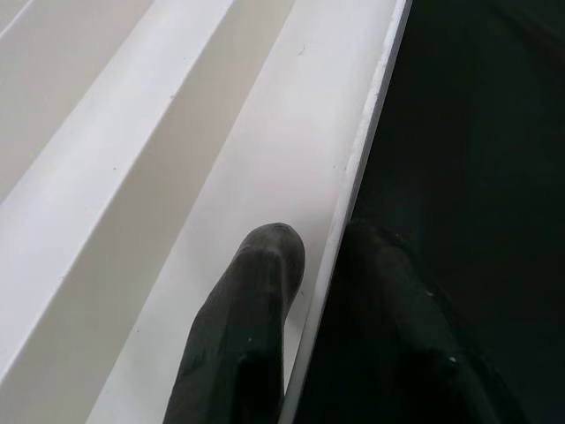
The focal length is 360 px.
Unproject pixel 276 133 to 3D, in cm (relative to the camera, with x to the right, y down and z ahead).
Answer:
(-0.4, -3.4, 15.8)

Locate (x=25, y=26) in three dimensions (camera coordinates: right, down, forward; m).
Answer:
(-0.111, -0.079, 0.154)

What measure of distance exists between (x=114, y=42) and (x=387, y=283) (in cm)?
19.4

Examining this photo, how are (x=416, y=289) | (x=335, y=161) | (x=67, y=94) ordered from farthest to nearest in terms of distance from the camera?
(x=67, y=94) → (x=335, y=161) → (x=416, y=289)

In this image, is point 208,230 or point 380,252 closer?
point 380,252

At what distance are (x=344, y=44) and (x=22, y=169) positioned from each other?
0.545 ft

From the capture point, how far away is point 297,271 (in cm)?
8.3

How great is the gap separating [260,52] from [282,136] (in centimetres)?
4.8

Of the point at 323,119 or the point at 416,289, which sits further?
the point at 323,119

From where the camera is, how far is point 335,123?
5.84 inches

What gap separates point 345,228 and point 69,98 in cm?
17.3

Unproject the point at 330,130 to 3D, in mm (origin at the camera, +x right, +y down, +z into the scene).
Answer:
(19, -33, 147)

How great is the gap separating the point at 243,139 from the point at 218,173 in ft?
0.065

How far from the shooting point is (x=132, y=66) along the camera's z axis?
0.188m

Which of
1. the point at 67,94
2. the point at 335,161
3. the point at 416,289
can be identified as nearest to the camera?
the point at 416,289

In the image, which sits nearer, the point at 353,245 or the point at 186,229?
the point at 353,245

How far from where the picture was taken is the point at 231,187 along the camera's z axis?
148 millimetres

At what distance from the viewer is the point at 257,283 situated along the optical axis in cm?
6.7

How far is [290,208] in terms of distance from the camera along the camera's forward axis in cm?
13.4

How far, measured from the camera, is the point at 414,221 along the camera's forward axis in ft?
0.399

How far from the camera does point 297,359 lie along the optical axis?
7.5 centimetres

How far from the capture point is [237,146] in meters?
0.157
